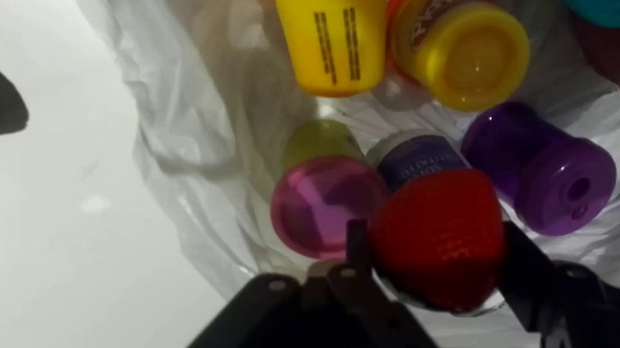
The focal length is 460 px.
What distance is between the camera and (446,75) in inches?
6.36

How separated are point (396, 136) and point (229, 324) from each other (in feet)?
0.475

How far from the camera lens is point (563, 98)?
225 mm

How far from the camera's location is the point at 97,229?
261 millimetres

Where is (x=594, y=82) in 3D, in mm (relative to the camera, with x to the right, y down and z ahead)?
(140, -45, 220)

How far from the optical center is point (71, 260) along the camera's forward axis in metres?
0.272

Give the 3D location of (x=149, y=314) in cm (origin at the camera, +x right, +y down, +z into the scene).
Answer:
(-10.0, 8.8, 29.9)

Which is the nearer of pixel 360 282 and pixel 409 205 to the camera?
pixel 360 282

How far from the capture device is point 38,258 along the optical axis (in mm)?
270

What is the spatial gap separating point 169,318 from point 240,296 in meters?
0.210

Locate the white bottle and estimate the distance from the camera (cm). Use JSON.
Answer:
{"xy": [418, 155], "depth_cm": 20.2}

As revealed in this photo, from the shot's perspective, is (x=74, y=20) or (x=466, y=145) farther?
(x=466, y=145)

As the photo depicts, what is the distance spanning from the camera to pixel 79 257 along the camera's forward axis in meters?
0.271

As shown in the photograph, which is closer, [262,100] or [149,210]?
[262,100]

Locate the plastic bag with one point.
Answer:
(188, 114)

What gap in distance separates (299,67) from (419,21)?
48mm

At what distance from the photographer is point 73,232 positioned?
10.28 inches

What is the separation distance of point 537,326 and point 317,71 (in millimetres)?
113

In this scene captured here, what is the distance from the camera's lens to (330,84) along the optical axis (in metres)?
0.177
